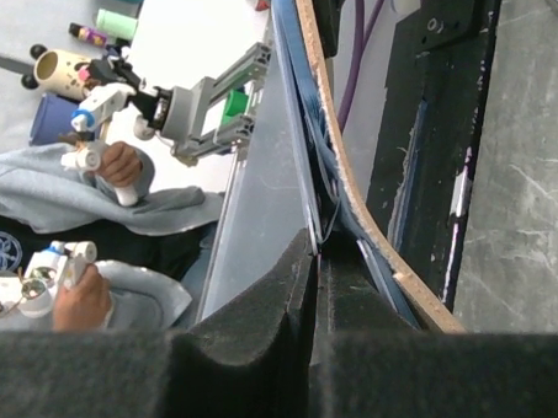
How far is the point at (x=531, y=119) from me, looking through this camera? 30.4 centimeters
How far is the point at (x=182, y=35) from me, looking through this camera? 264.2 centimeters
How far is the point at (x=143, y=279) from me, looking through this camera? 110.7 centimeters
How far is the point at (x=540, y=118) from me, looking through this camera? 29.7 centimeters
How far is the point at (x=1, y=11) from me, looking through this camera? 250.8 centimeters
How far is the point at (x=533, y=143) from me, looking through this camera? 29.8 centimeters
